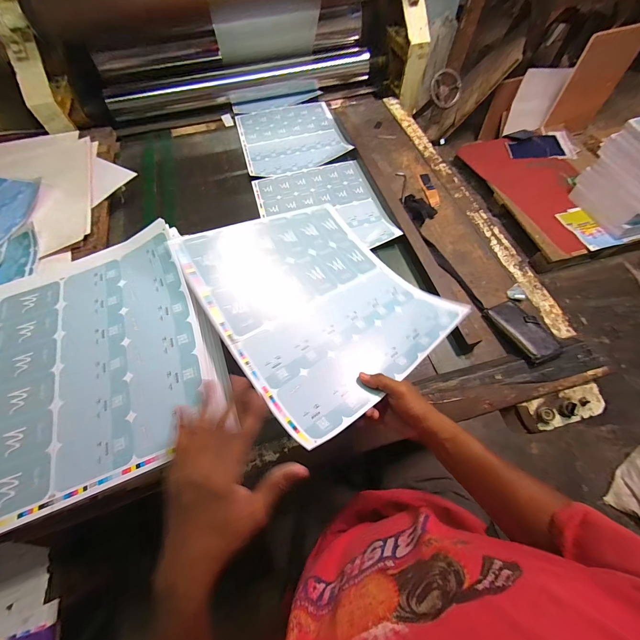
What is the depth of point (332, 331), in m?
0.439
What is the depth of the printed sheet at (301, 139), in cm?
104.2
